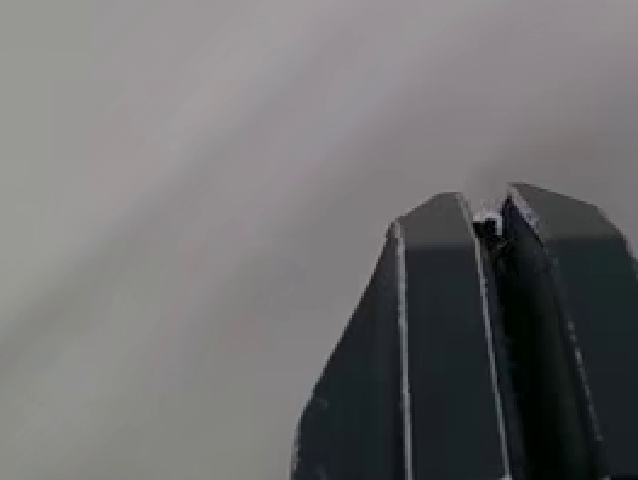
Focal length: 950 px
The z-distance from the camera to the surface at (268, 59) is 6.0 inches.
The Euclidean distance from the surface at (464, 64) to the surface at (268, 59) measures 1.2 inches.
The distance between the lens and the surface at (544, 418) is 2.6 inches.
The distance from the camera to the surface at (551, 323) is 2.7 inches.
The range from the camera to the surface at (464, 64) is 5.8 inches.
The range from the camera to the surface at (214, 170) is 5.7 inches.
